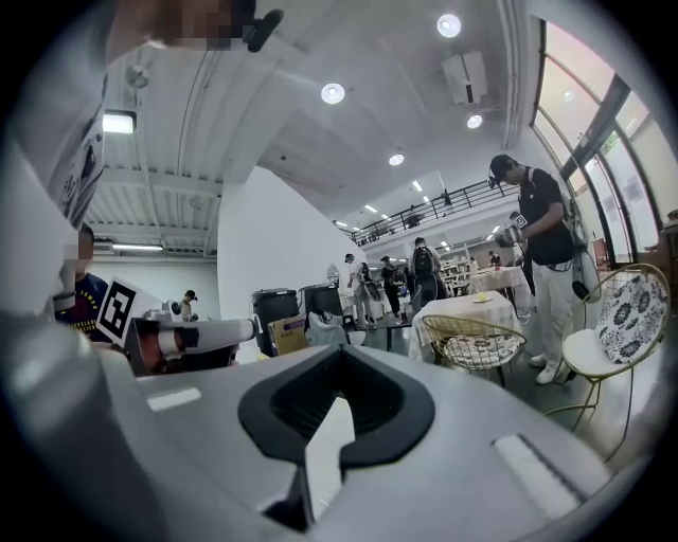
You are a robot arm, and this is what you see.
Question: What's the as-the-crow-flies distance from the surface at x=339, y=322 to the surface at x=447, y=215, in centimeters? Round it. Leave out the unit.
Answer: 522

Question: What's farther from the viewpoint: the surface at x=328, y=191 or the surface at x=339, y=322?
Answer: surface at x=328, y=191

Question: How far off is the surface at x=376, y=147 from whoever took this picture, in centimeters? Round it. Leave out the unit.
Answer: 470

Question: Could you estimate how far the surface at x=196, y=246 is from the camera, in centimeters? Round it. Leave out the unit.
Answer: 332

